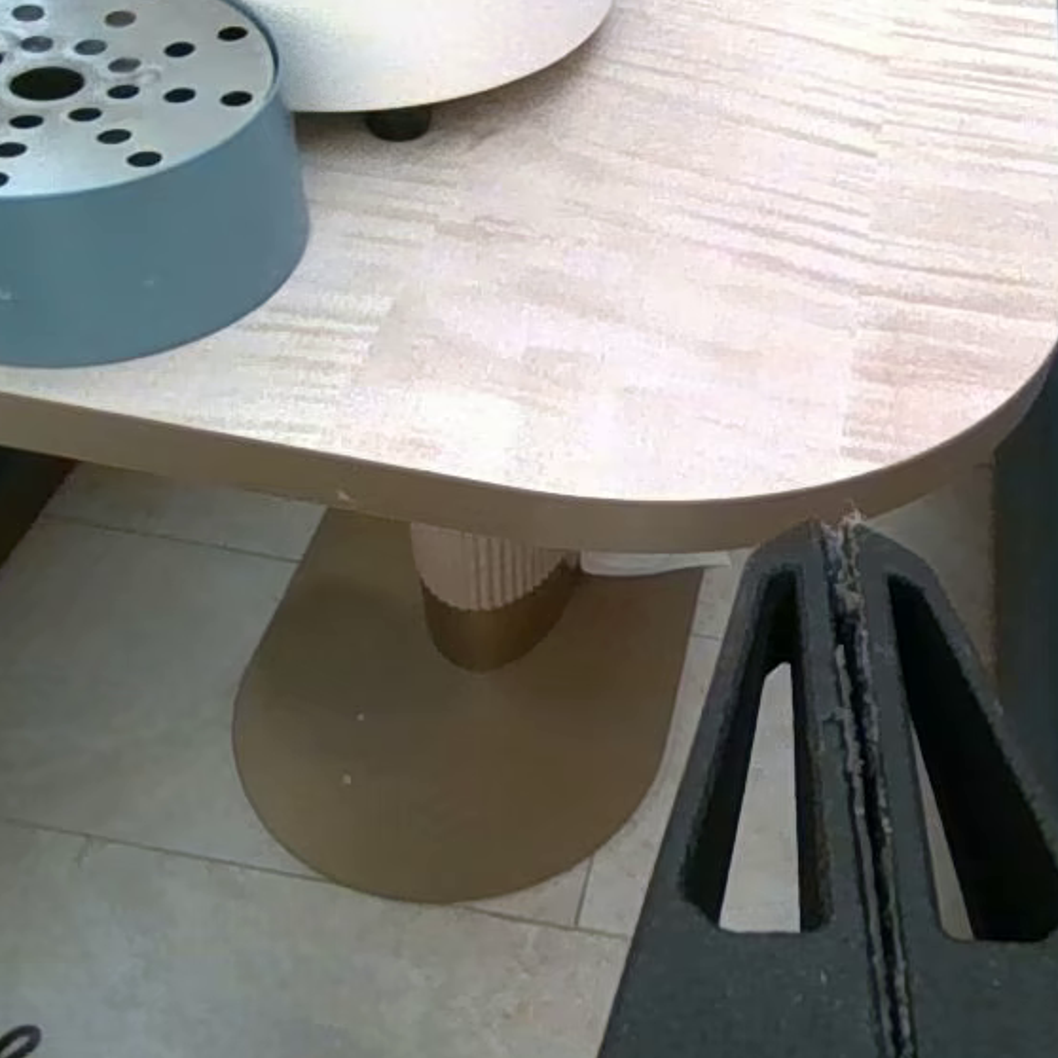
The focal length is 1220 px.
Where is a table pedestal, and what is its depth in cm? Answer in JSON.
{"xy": [440, 772], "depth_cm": 109.2}
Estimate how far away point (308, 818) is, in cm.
105.4
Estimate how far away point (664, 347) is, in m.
0.337
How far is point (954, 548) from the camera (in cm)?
125.1
